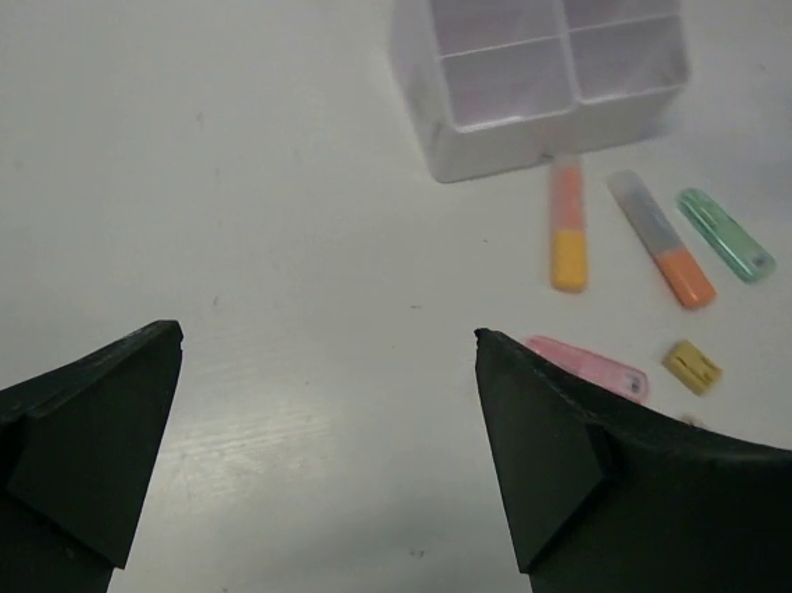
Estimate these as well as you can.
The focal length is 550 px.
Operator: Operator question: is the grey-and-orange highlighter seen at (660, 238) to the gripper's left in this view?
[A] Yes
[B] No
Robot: B
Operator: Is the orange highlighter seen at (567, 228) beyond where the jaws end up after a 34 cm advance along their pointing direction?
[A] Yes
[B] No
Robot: B
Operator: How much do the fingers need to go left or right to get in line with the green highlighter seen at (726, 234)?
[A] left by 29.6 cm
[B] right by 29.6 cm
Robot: B
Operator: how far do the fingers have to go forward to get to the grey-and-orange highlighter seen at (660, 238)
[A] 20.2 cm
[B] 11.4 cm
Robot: A
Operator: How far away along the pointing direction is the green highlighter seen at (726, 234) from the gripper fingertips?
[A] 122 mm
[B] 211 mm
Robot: B
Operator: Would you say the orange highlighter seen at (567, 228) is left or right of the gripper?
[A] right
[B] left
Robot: A
